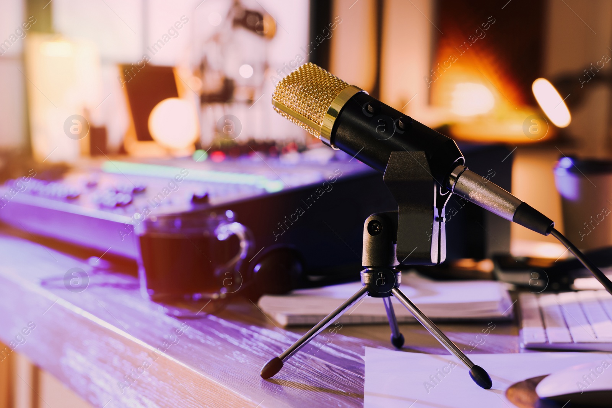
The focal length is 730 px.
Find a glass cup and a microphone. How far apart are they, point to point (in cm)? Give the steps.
Glass cup: pixel (191, 255), depth ≈ 73.6 cm
Microphone: pixel (389, 135), depth ≈ 55.0 cm
Offset in the image plane ≈ 20.6 cm
Depth offset = 73.6 - 55.0 = 18.6 cm
Straight-line distance = √(offset in the image plane² + depth offset²) = √(20.6² + 18.6²) = 27.8 cm
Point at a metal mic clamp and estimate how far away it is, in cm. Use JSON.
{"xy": [417, 208], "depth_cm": 54.4}
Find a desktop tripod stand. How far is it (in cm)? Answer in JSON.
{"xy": [389, 252], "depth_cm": 56.1}
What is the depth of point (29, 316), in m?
0.811
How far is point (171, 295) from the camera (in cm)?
75.4
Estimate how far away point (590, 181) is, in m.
0.850
